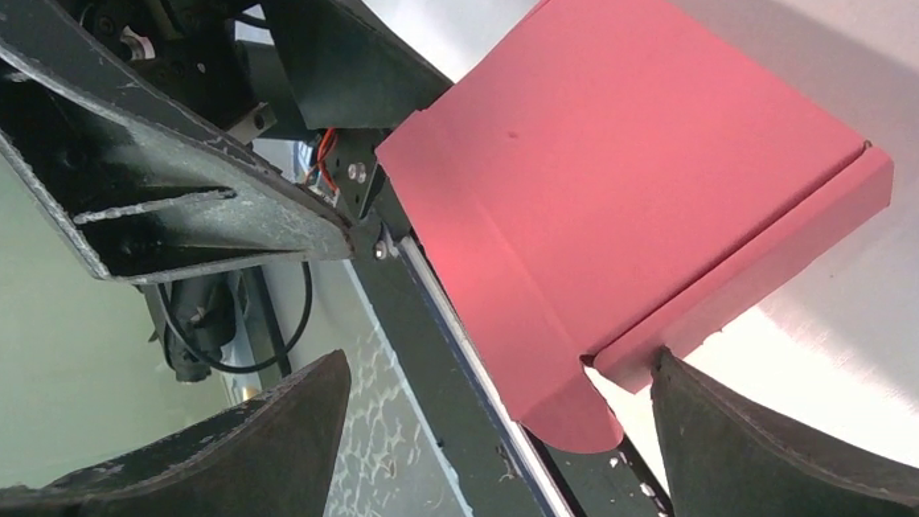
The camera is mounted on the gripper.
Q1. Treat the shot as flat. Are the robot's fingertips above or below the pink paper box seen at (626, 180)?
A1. below

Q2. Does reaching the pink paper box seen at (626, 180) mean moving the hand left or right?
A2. right

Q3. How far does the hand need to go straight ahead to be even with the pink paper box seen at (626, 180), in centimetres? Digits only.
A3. 3.7

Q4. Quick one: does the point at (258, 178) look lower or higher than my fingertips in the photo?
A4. higher

